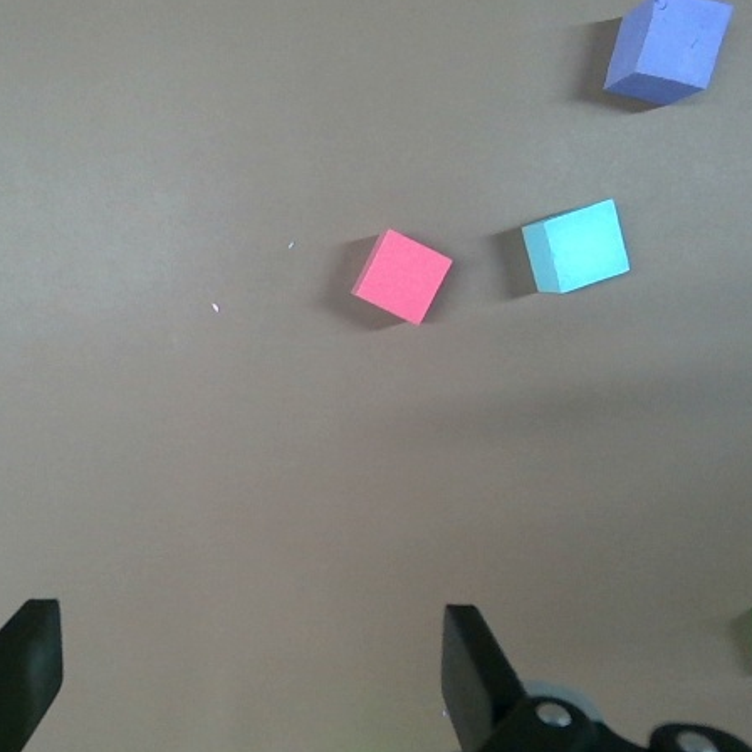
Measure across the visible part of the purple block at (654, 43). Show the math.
Actual size ≈ 7.8 cm
Opposite edges: (619, 35), (715, 59)
Size in pixels = √((715 − 619)² + (59 − 35)²) = 99 px
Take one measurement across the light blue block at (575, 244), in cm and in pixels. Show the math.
Actual size ≈ 6.1 cm
Opposite edges: (566, 214), (588, 285)
Size in pixels = √((588 − 566)² + (285 − 214)²) = 74 px
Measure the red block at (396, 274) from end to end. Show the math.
Actual size ≈ 6.2 cm
Opposite edges: (368, 260), (435, 293)
Size in pixels = √((435 − 368)² + (293 − 260)²) = 75 px
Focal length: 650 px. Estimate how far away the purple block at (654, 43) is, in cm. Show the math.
Depth = focal length × actual size ÷ size in pixels = 650 × 7.8 ÷ 99 = 51.2 cm
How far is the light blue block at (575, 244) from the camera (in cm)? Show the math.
Depth = focal length × actual size ÷ size in pixels = 650 × 6.1 ÷ 74 = 53.6 cm
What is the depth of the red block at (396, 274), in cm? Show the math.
Depth = focal length × actual size ÷ size in pixels = 650 × 6.2 ÷ 75 = 53.7 cm
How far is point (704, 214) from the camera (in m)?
0.59
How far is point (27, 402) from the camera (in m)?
0.62
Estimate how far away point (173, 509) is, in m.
0.64
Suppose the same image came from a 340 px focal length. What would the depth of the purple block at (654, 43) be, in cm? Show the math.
Depth = focal length × actual size ÷ size in pixels = 340 × 7.8 ÷ 99 = 26.8 cm
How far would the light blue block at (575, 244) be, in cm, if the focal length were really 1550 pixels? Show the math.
Depth = focal length × actual size ÷ size in pixels = 1550 × 6.1 ÷ 74 = 127.8 cm
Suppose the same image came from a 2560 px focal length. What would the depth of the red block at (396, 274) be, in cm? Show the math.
Depth = focal length × actual size ÷ size in pixels = 2560 × 6.2 ÷ 75 = 211.6 cm
